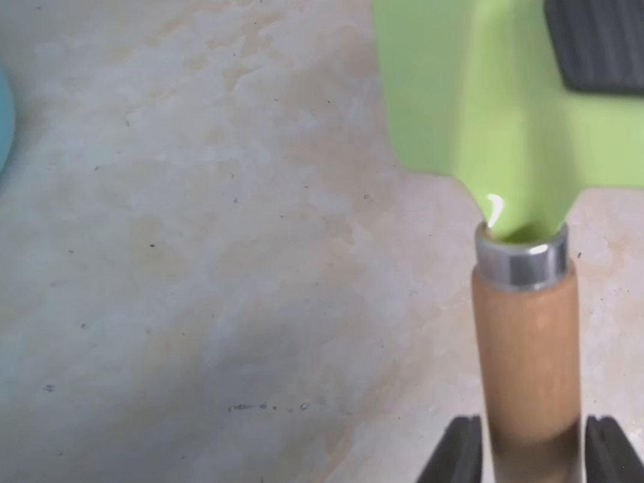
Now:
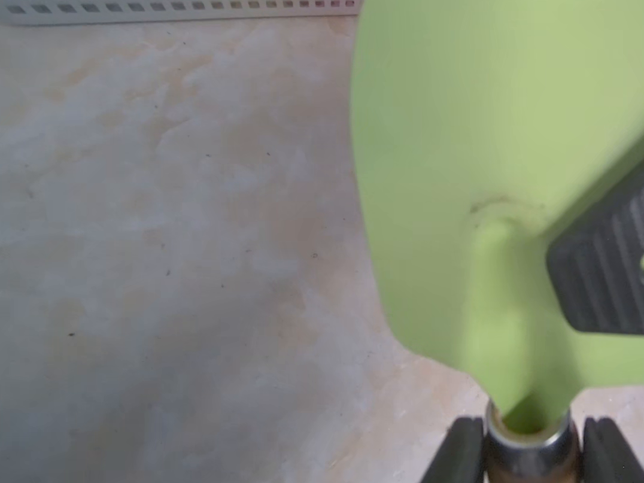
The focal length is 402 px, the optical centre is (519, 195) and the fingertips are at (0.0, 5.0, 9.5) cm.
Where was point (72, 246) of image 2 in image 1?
[157, 170]
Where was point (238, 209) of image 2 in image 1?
[300, 149]
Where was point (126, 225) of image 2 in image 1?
[203, 156]
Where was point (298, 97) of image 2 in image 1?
[358, 52]
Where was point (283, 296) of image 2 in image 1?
[335, 231]
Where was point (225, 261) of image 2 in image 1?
[285, 195]
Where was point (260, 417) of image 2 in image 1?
[308, 338]
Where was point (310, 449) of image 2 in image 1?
[351, 373]
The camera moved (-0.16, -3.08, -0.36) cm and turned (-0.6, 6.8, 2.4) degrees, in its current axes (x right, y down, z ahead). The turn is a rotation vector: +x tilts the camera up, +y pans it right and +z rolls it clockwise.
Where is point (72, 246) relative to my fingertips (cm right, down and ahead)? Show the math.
Match in image 1: (157, 170)
Lens distortion: small
Corrected for the turn = (157, 170) rotated by (0.6, -6.8, -2.4) degrees = (59, 181)
Parallax in y = 181 - 246 = -65 px
Pixels from centre = 181 - 195 = -14 px
Depth = (focal length × move down - pixels from centre × move ahead) / parallax = (402 × (-3.08) - (-14) × (-0.36)) / (-65) = (-1238.16 - 5.04) / (-65) = -1243.2 / (-65) = 19.1 cm
Right of the camera ≈ -21.4 cm
Down from the camera ≈ 2.2 cm
From the fingertips = (right, down, depth) - fingertips = (-21.4, 2.2, 19.1) - (0.0, 5.0, 9.5) = (-21.4, -2.8, 9.6) cm
Would the fingertips close on that exact spot? no
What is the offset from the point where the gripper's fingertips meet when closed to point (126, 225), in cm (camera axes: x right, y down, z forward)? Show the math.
Match in image 1: (203, 156)
Lens distortion: small
Corrected for the turn = (203, 156) rotated by (0.6, -6.8, -2.4) degrees = (115, 163)
Parallax in y = 163 - 225 = -62 px
Pixels from centre = 163 - 195 = -32 px
Depth = (focal length × move down - pixels from centre × move ahead) / parallax = (402 × (-3.08) - (-32) × (-0.36)) / (-62) = (-1238.16 - 11.52) / (-62) = -1249.68 / (-62) = 20.2 cm
Right of the camera ≈ -19.9 cm
Down from the camera ≈ 1.4 cm
From the fingertips = (right, down, depth) - fingertips = (-19.9, 1.4, 20.2) - (0.0, 5.0, 9.5) = (-19.9, -3.6, 10.7) cm
Would the fingertips close on that exact spot? no
